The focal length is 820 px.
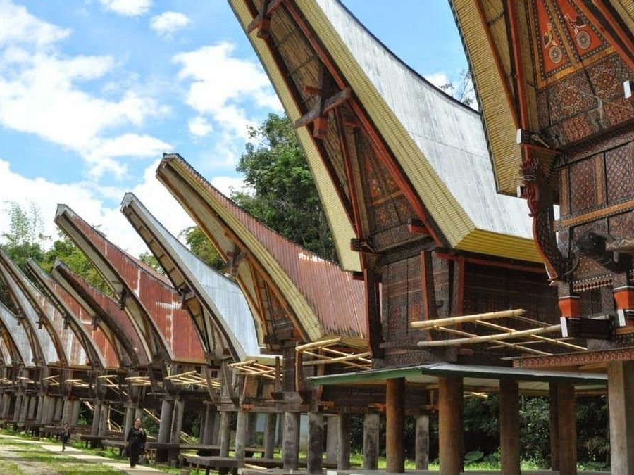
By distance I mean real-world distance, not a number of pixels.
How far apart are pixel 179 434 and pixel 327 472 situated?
1491 centimetres

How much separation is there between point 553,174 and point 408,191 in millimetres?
3493

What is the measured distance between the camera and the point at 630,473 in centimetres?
815

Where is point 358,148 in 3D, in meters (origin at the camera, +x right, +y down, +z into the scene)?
(0.70, -1.50, 13.86)

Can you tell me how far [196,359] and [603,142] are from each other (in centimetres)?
1933

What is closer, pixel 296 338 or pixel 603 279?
pixel 603 279

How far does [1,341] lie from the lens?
48866 millimetres

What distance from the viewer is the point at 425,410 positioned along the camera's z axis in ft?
59.3

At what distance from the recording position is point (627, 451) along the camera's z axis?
8156 mm

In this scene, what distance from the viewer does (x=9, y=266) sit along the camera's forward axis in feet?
115

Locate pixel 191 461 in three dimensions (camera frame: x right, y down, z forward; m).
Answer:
(-3.02, 5.41, 19.84)

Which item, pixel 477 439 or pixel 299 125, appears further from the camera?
pixel 477 439

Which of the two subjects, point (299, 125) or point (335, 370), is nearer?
point (299, 125)

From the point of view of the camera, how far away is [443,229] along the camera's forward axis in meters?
12.1

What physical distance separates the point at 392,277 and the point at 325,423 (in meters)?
18.3

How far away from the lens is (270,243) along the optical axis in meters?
16.8

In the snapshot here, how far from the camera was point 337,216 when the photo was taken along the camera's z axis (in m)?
14.7

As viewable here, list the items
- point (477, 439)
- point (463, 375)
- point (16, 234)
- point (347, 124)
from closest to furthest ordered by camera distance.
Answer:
point (463, 375) < point (347, 124) < point (477, 439) < point (16, 234)

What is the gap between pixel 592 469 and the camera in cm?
2196

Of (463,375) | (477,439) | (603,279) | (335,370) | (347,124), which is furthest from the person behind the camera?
(477,439)

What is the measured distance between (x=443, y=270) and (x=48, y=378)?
30149 mm

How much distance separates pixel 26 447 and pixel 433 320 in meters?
20.7

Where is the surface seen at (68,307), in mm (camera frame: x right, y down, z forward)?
(-9950, 2823, 32953)
